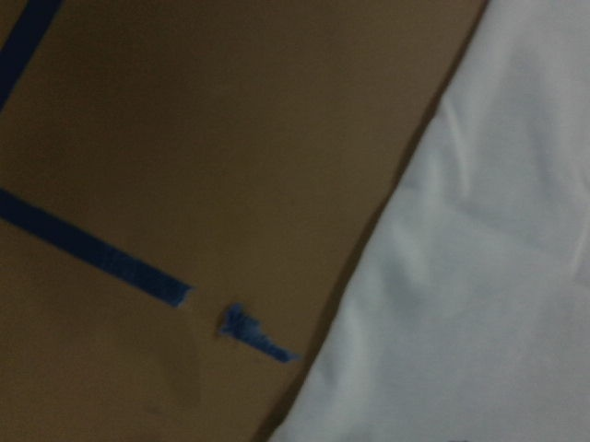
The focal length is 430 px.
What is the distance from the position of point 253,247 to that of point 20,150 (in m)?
0.097

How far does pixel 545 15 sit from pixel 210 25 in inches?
5.65

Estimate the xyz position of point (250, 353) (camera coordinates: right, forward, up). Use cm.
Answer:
(-1.9, 18.1, -5.5)

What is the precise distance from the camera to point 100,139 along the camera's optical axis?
0.170 meters

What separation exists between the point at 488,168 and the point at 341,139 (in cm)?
6.7

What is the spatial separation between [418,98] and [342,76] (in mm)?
34

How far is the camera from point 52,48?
166 mm

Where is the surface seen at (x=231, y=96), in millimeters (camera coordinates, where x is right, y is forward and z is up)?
(-26, 174, 52)

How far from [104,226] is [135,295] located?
0.100ft

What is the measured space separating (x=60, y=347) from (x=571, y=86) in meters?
0.243

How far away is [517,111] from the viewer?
0.617ft

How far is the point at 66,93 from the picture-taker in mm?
168

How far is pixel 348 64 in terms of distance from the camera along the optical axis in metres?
0.178

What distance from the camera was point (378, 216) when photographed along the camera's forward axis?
0.183 m

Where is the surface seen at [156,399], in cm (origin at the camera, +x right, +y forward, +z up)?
(-5.8, 17.7, -7.3)

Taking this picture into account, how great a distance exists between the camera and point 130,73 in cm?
17.0

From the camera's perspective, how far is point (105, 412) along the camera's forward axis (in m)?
0.175

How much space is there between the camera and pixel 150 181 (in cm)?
17.3
